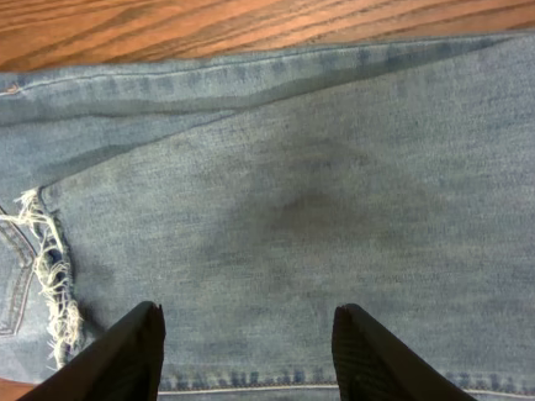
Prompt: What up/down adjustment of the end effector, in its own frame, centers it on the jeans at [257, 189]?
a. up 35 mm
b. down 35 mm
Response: b. down 35 mm

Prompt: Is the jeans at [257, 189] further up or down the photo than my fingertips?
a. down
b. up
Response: b. up

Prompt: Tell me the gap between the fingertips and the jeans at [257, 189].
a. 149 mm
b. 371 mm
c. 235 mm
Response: a. 149 mm

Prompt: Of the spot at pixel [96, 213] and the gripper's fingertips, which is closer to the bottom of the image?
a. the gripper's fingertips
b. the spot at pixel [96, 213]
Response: a. the gripper's fingertips

